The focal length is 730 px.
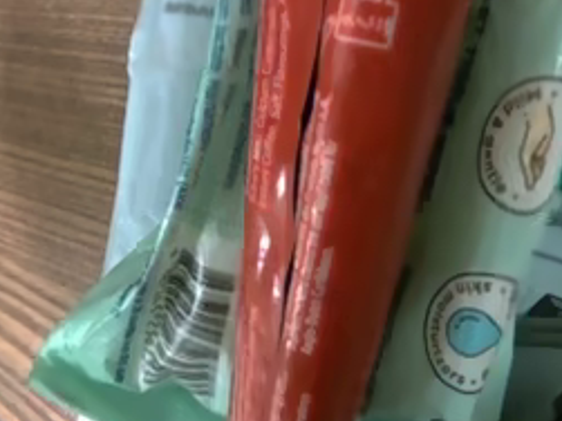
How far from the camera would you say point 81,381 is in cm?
10.3

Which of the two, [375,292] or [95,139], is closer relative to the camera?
[375,292]

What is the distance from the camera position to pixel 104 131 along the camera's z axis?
171 millimetres

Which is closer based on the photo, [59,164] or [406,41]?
[406,41]

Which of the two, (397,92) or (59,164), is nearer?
(397,92)

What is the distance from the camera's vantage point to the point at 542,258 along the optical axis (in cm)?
9.7

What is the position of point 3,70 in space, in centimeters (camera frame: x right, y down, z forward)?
(-7.5, -3.8, 19.7)

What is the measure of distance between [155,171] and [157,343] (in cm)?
4.5

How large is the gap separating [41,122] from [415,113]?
0.147 m

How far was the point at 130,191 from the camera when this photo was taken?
136 mm

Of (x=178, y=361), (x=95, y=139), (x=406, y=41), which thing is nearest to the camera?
(x=406, y=41)

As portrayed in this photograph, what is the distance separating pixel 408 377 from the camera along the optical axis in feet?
0.250

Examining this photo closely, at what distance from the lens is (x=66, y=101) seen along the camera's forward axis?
18.0cm

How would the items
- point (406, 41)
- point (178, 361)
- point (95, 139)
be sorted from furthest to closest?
point (95, 139), point (178, 361), point (406, 41)

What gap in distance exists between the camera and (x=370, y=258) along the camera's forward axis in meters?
0.063

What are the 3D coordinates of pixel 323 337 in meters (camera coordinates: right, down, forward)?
(0.004, 0.011, 0.065)

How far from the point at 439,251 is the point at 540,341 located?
0.034 metres

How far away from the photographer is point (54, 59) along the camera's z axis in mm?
183

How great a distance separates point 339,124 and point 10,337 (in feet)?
0.546

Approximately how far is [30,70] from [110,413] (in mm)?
115

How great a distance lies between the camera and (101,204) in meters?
0.172

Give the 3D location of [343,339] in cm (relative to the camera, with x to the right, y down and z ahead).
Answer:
(0.6, 1.2, 6.5)

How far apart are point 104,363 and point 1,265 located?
0.373 feet
